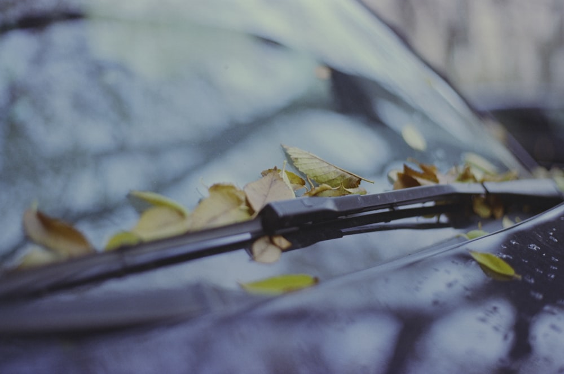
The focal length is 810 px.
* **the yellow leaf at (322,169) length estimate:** 7 centimeters
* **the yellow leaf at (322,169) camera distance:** 58 centimeters
